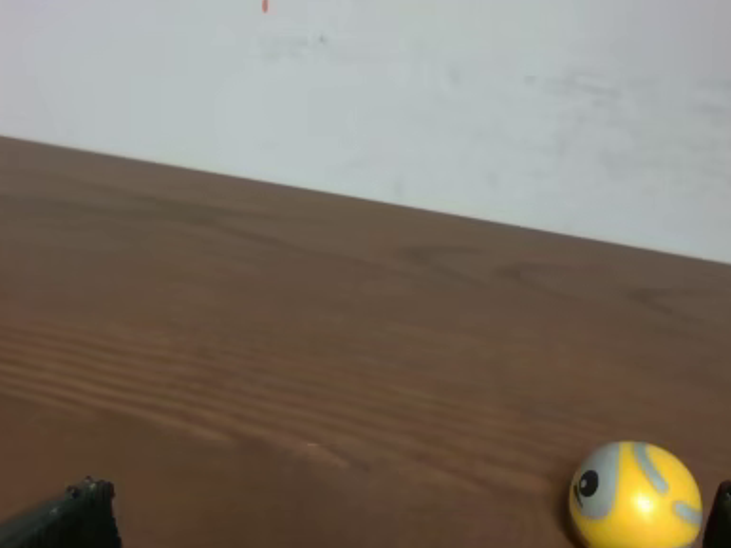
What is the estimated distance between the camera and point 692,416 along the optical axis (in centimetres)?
38.2

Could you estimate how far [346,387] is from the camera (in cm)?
37.8

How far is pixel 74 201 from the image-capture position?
0.566 m

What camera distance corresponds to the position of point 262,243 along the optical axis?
0.528 meters

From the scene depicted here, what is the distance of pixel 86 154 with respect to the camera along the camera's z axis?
66.1 centimetres

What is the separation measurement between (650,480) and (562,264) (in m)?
0.315

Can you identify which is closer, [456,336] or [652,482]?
[652,482]

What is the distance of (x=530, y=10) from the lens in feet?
1.698

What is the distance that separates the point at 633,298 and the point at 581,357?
11.3cm

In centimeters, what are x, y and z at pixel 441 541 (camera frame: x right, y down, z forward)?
(3.6, 12.8, 28.7)

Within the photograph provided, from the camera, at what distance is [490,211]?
61.0 centimetres

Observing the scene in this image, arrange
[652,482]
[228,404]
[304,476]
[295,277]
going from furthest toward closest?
[295,277] → [228,404] → [304,476] → [652,482]

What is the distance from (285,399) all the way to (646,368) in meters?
0.252

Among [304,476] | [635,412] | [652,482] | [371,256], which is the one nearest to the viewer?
[652,482]

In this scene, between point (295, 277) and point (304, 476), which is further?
point (295, 277)

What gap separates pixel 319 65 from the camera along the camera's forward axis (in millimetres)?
576

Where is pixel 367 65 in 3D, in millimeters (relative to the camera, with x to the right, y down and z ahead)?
(3, -189, 567)

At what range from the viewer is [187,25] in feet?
1.920

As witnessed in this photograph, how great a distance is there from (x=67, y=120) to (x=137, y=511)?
1.633 feet

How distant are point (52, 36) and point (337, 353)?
0.450 meters

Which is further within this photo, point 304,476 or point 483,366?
point 483,366

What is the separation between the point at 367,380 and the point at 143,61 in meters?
0.411

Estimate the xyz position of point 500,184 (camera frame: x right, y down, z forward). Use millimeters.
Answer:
(131, -86, 595)
